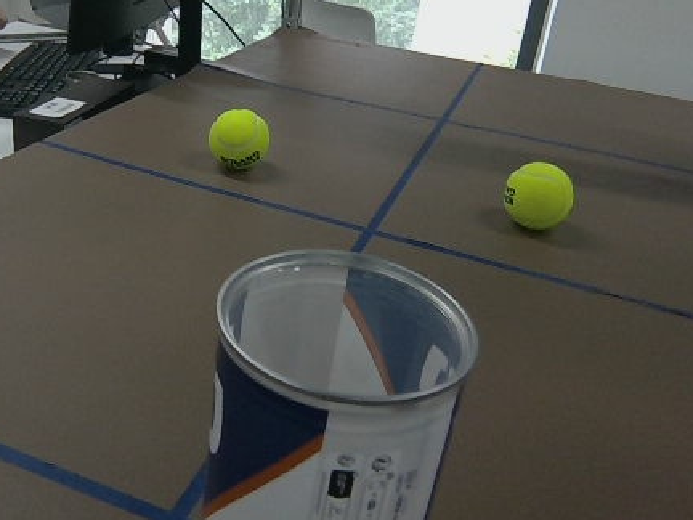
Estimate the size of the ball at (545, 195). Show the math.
Real size ≈ 6.6 cm
Opposite edges: (504, 195), (573, 195)
Size in pixels = 573 − 504 = 69 px
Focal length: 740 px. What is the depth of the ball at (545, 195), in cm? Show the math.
Distance = focal length × real size / size in pixels = 740 × 6.6 / 69 = 70.8 cm
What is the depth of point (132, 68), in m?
1.280
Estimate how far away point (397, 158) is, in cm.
92.1
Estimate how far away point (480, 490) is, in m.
0.444
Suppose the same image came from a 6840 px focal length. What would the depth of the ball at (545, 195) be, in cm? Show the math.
Distance = focal length × real size / size in pixels = 6840 × 6.6 / 69 = 654.3 cm
